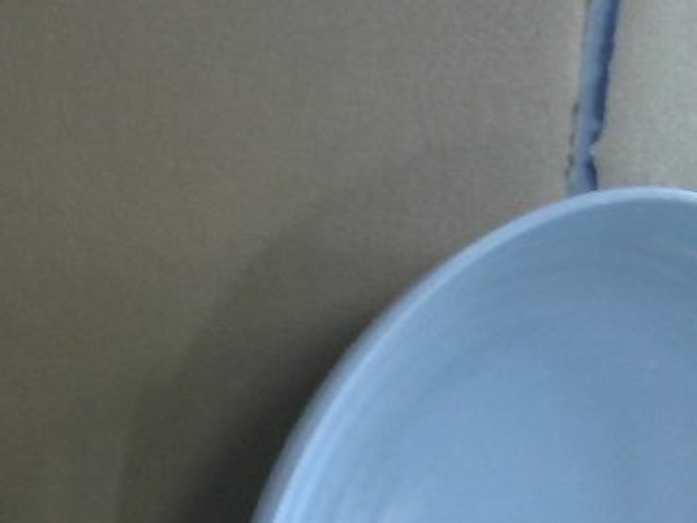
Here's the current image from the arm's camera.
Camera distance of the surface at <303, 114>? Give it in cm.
18.6 cm
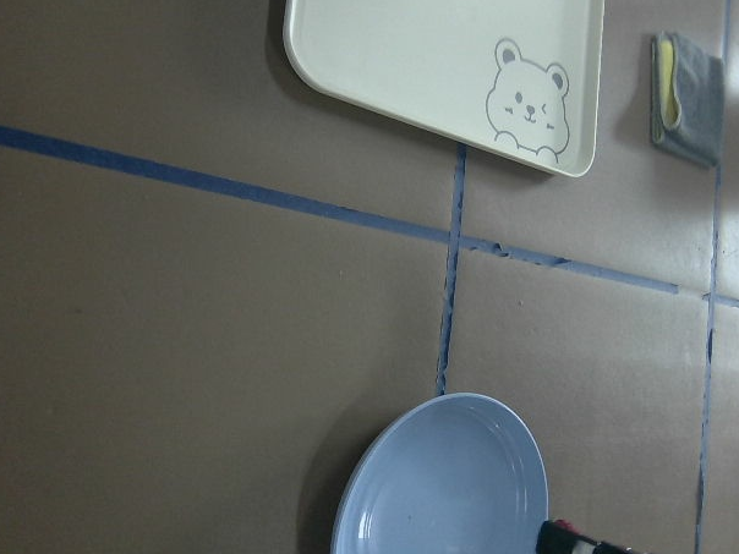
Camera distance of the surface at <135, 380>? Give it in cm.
32.2 cm
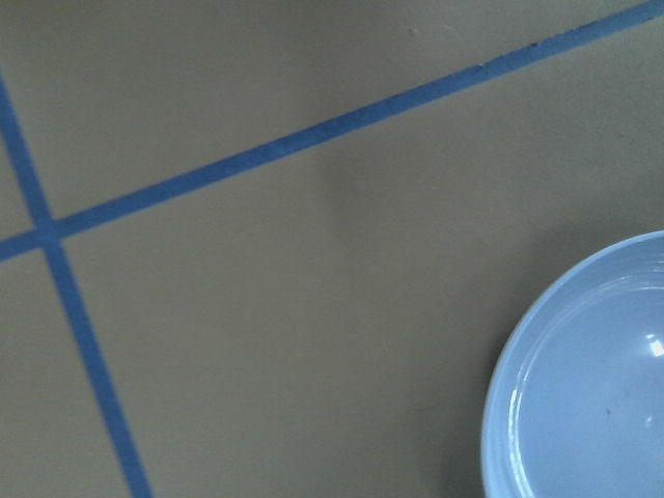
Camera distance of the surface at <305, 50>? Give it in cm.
24.7 cm
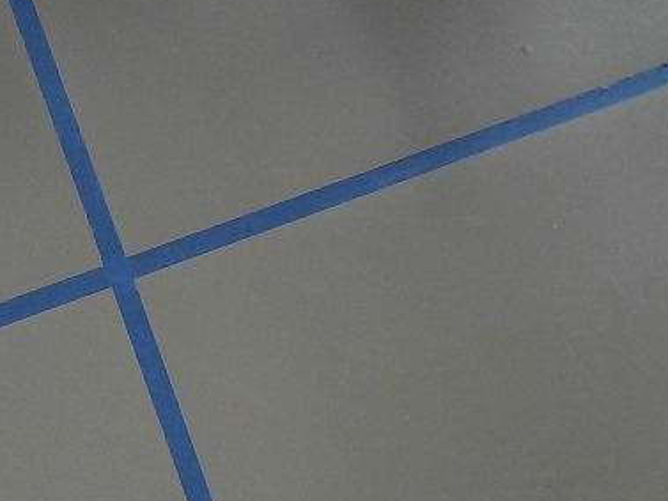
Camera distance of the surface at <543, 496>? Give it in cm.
35.5 cm
